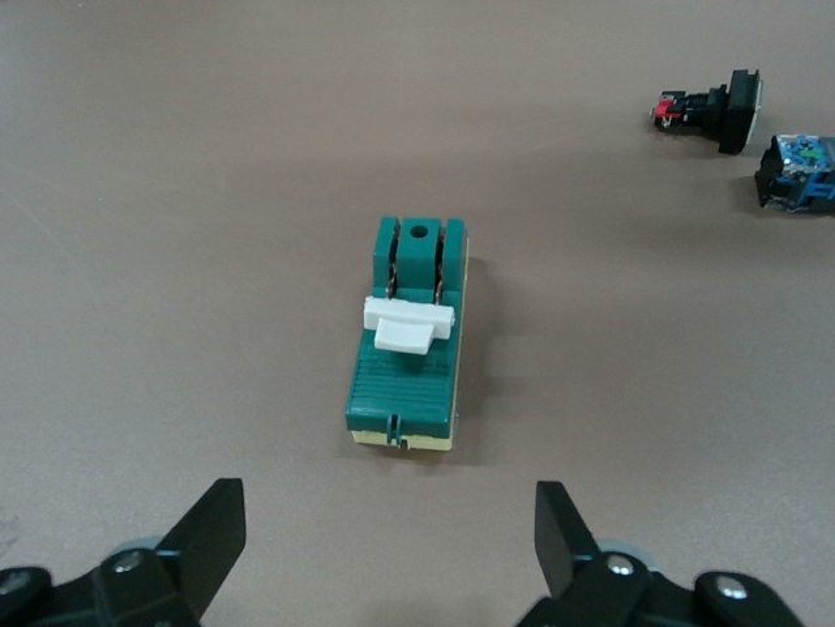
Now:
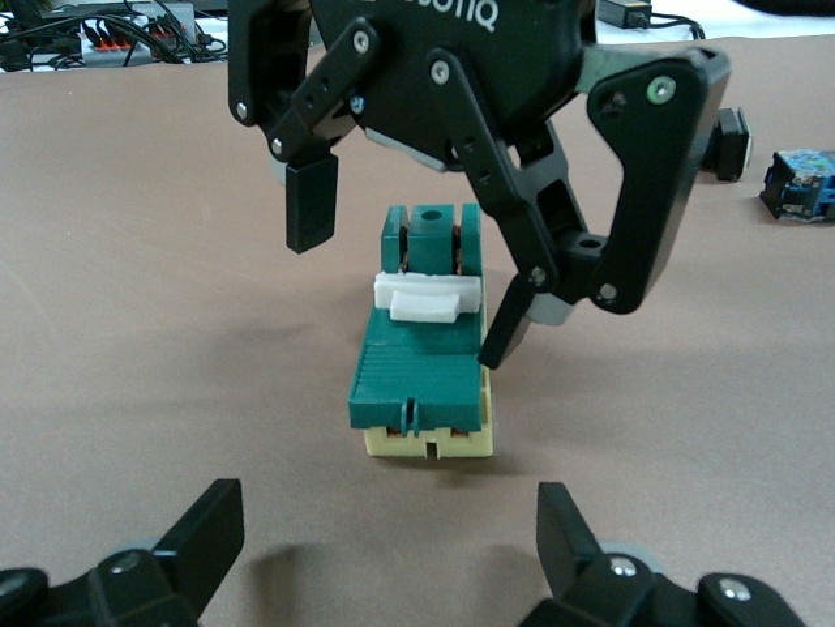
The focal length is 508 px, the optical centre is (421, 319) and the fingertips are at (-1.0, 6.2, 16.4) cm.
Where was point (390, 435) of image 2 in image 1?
[375, 432]
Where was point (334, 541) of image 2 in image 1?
[329, 533]
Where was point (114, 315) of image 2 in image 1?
[144, 293]
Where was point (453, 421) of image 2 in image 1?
[428, 431]
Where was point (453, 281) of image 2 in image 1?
[430, 311]
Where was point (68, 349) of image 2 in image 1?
[109, 327]
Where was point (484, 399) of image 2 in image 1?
[454, 412]
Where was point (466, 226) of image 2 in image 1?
[448, 247]
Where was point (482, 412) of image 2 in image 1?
[451, 424]
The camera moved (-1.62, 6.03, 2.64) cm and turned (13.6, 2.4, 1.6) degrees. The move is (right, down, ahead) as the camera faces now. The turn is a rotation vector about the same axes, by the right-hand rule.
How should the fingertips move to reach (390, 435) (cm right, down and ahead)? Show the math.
Same point in image 1: (375, 432)
Lens distortion: small
With the camera's turn undone = (375, 432) rotated by (-13.6, -2.4, -1.6) degrees = (354, 571)
Disparity in y = 571 − 435 = 136 px
Pixels from centre = 571 − 319 = 252 px
Depth = (focal length × move down − pixels from centre × move ahead) ÷ disparity = (508 × 6.03 − 252 × 2.64) ÷ 136 = (3063.24 − 665.28) ÷ 136 = 2397.96 ÷ 136 = 17.6 cm
Right of the camera = (x − centre x) × depth ÷ focal length = (390 − 421) × 17.6 ÷ 508 = -1.1 cm
Down from the camera = (y − centre y) × depth ÷ focal length = (435 − 319) × 17.6 ÷ 508 = 4.0 cm
From the fingertips = (right, down, depth) − fingertips = (-1.1, 4.0, 17.6) − (-1.0, 6.2, 16.4) = (-0.1, -2.2, 1.2) cm
Between the fingers? no
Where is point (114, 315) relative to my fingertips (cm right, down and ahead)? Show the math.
Same point in image 1: (144, 293)
Lens distortion: small
With the camera's turn undone = (144, 293) rotated by (-13.6, -2.4, -1.6) degrees = (111, 424)
Disparity in y = 424 − 315 = 109 px
Pixels from centre = 424 − 319 = 105 px
Depth = (focal length × move down − pixels from centre × move ahead) ÷ disparity = (508 × 6.03 − 105 × 2.64) ÷ 109 = (3063.24 − 277.2) ÷ 109 = 2786.04 ÷ 109 = 25.6 cm
Right of the camera ≈ -15.7 cm
Down from the camera ≈ -0.2 cm
From the fingertips = (right, down, depth) − fingertips = (-15.7, -0.2, 25.6) − (-1.0, 6.2, 16.4) = (-14.7, -6.4, 9.2) cm
Between the fingers? no
